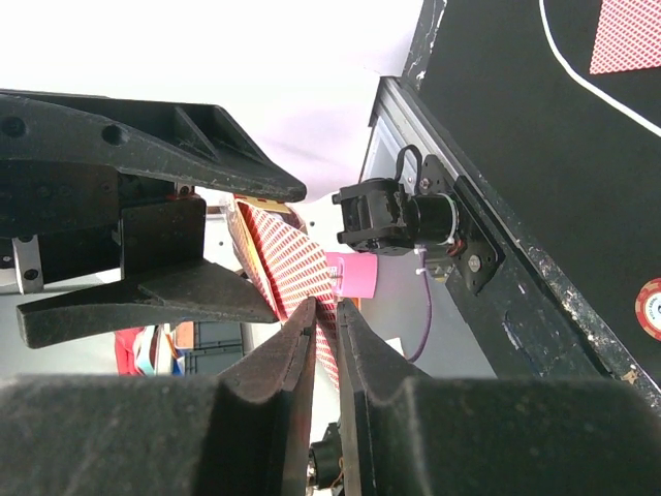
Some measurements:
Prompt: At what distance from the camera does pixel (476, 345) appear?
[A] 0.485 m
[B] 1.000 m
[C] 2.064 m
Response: [A]

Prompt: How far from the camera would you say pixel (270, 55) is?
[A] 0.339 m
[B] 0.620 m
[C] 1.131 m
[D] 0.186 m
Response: [B]

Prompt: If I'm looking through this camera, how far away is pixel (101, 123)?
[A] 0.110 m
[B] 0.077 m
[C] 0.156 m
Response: [C]

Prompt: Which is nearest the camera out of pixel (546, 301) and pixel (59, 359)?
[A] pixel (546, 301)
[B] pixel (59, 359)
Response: [A]

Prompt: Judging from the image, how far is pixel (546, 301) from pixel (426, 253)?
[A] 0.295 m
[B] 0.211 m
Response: [B]

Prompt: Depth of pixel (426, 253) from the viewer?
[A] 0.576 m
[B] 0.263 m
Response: [A]

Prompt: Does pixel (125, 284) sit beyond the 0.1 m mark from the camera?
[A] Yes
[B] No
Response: [A]

